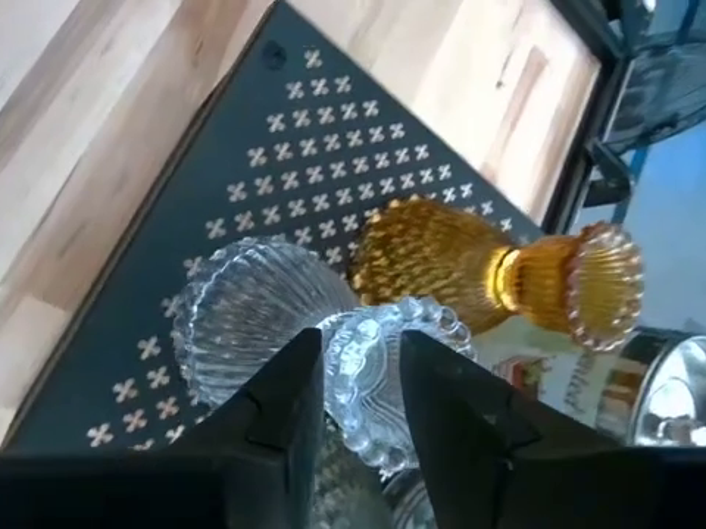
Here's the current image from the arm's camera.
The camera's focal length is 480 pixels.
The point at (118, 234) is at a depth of 11 inches.
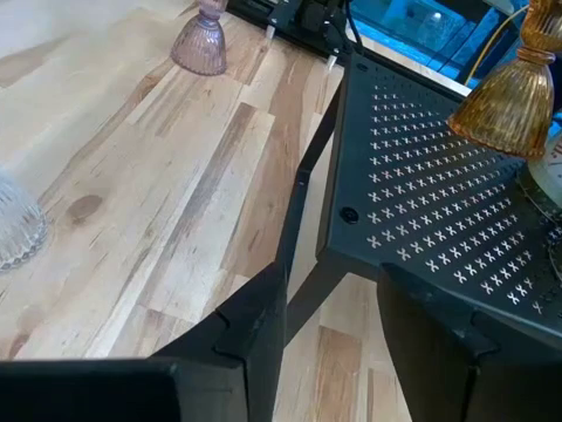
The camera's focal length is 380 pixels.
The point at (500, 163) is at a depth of 11 inches.
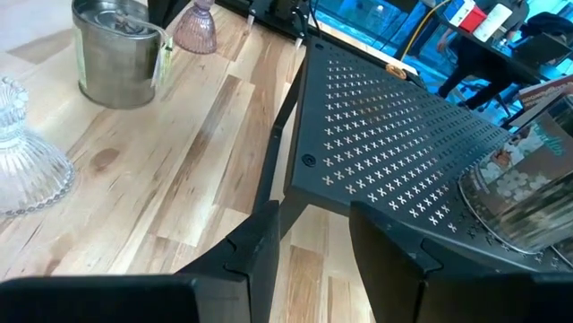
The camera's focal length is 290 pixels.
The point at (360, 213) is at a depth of 4 inches.
